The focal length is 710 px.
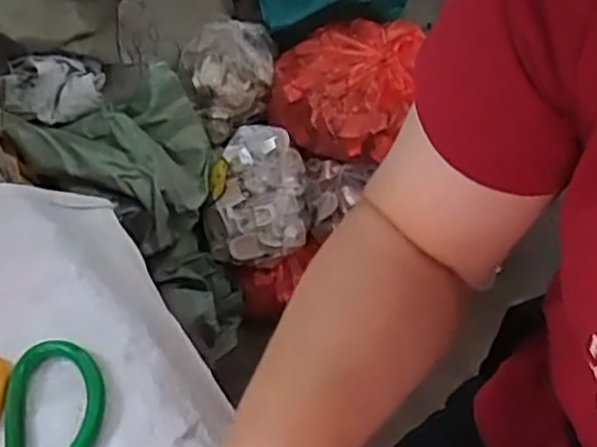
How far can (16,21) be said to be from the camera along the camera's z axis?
107.0cm

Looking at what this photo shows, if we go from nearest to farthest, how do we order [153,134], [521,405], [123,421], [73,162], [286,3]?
[123,421], [521,405], [73,162], [153,134], [286,3]

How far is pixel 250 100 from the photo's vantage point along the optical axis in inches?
49.89

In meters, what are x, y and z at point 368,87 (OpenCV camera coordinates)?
(0.120, -0.235, 1.205)

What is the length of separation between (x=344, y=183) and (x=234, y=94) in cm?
25.3

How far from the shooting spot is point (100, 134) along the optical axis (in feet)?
3.518

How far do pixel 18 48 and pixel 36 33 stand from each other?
0.036 m

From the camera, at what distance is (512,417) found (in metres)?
0.436

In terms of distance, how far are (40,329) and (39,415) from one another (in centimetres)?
5.4

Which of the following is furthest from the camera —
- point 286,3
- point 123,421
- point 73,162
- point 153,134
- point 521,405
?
point 286,3

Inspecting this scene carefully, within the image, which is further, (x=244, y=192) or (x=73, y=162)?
(x=244, y=192)

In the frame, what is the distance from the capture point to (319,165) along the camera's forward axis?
48.88 inches

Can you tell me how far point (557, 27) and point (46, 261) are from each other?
1.105ft

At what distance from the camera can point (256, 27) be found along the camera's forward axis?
4.364 feet

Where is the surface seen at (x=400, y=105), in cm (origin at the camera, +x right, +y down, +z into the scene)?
(16.7, -19.3, 114.3)

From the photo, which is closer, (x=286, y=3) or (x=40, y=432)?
(x=40, y=432)

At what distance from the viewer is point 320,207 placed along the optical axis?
1.227 meters

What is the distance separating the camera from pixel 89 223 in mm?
546

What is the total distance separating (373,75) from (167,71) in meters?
0.348

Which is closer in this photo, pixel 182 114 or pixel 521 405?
pixel 521 405

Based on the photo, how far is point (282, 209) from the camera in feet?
3.932

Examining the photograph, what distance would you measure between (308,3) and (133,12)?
0.316 metres

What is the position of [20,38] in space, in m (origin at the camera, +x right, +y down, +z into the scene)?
(-0.418, -0.279, 1.082)
